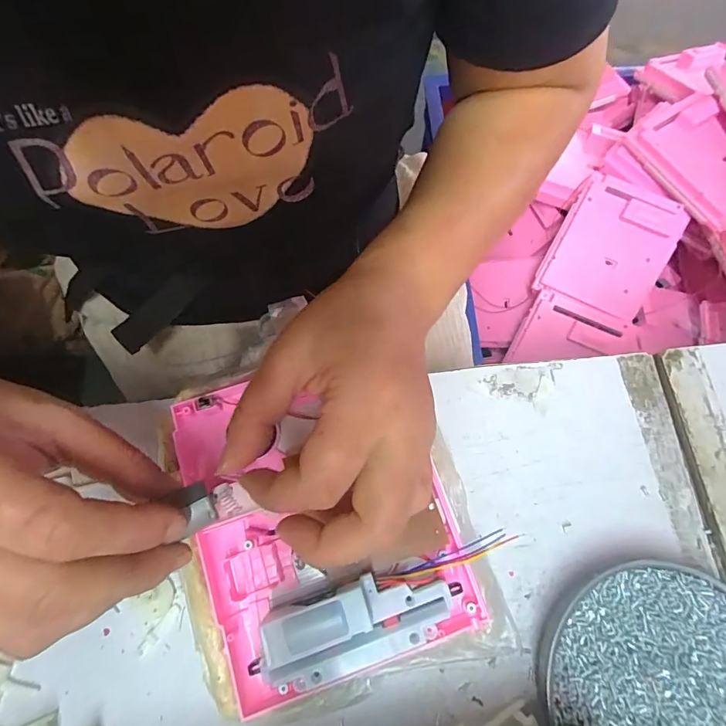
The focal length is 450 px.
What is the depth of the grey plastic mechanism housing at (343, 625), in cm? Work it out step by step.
Endpoints: (261, 663), (449, 590)
Physical size ~ 9.7 cm
Size in the image = sqrt((449 - 261)**2 + (663 - 590)**2) = 202 px
Depth = focal length * physical size / size in the image = 450 * 9.7 / 202 = 21.6 cm
